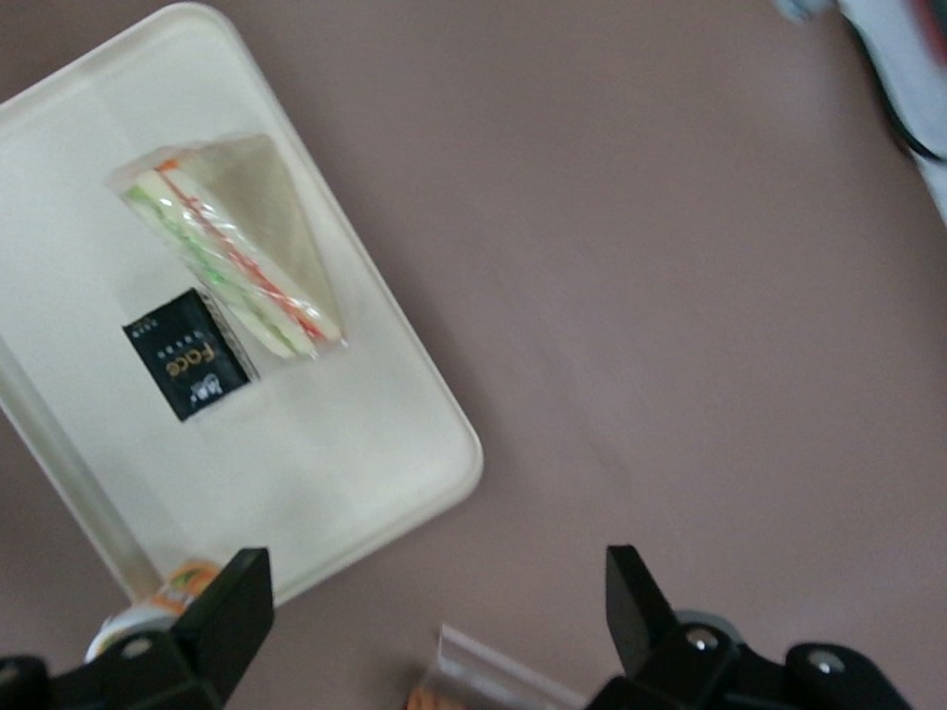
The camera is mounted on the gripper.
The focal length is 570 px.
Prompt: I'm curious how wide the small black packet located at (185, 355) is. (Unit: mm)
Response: 56

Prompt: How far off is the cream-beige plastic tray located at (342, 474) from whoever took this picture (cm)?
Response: 40.2

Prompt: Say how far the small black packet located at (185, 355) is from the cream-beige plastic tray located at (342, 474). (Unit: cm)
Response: 13.0

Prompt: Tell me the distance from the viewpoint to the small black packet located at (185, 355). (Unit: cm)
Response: 36.6

